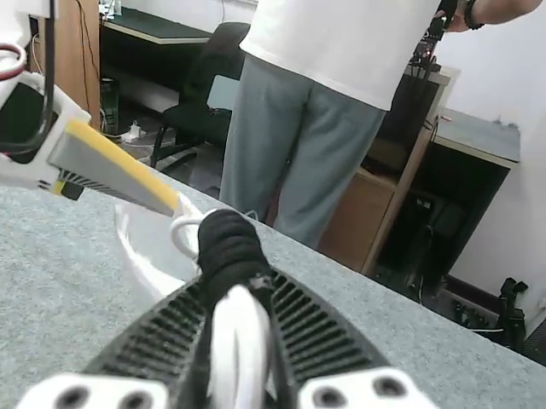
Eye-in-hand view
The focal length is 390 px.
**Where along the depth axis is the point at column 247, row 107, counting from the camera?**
875 mm

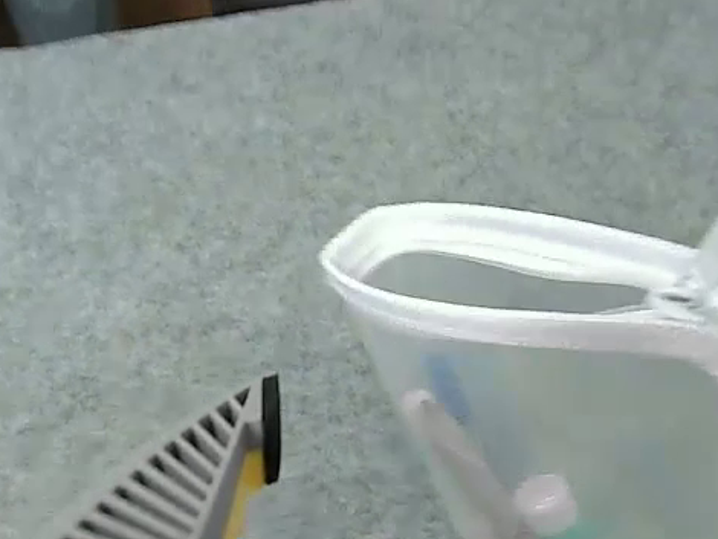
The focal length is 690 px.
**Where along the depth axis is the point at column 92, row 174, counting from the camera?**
437 mm

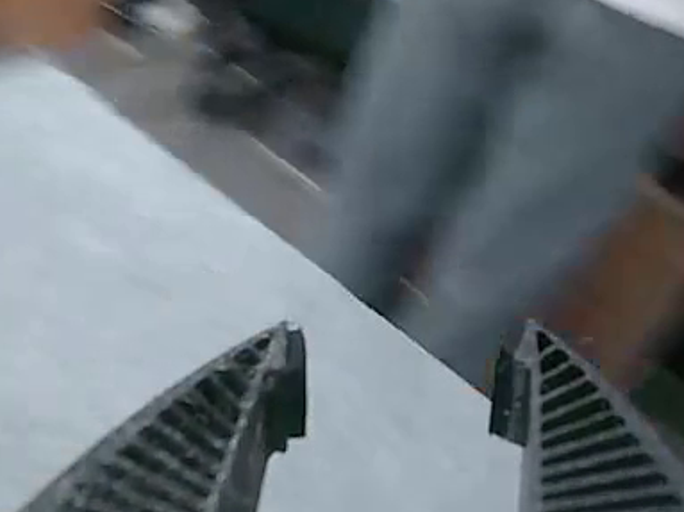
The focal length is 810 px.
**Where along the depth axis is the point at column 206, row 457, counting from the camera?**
99 mm

